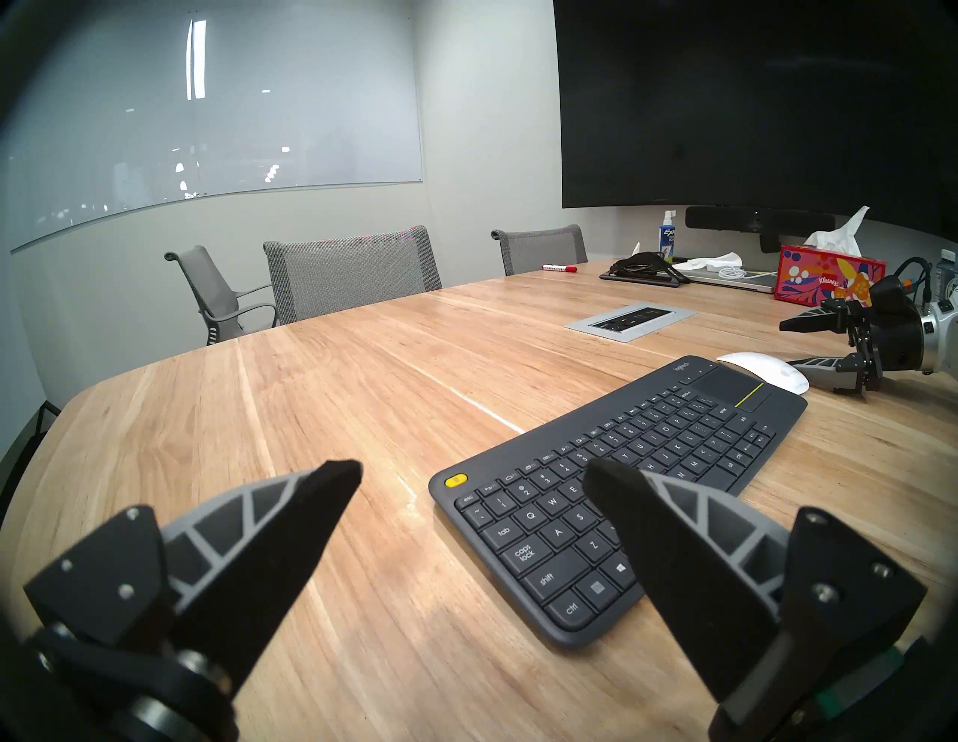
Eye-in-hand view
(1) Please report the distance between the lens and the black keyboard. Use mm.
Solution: 218 millimeters
